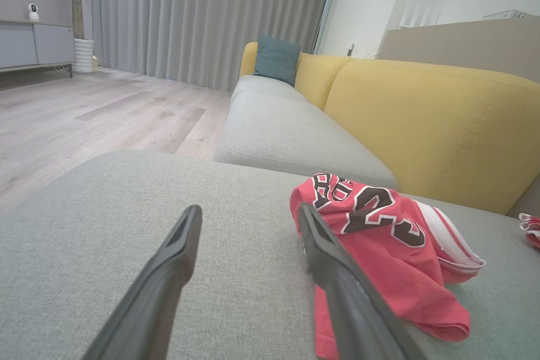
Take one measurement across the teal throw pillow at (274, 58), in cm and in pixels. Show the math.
Actual size ≈ 42.8 cm
Opposite edges: (257, 54), (296, 65)
Apparent size = √((296 − 257)² + (65 − 54)²) = 41 px
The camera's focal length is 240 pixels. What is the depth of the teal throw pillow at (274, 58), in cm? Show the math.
Distance = focal length × actual size ÷ apparent size = 240 × 42.8 ÷ 41 = 250.5 cm
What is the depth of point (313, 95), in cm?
187.2
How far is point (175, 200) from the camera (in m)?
0.348
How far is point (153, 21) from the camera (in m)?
3.144
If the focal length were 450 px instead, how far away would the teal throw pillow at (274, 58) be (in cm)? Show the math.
Distance = focal length × actual size ÷ apparent size = 450 × 42.8 ÷ 41 = 469.8 cm
